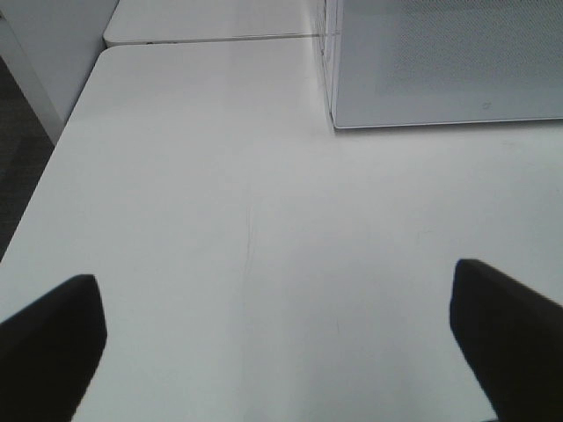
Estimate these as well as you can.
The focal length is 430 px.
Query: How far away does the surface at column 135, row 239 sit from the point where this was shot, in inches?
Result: 18.2 inches.
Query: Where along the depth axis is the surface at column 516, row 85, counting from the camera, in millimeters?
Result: 505 millimeters.
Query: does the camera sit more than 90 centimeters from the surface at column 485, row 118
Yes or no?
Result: No.
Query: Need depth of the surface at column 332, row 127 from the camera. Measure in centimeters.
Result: 56.6 centimeters.
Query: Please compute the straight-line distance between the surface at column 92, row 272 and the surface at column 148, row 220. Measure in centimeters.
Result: 7.7 centimeters.
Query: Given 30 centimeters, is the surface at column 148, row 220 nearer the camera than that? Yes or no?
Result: No.
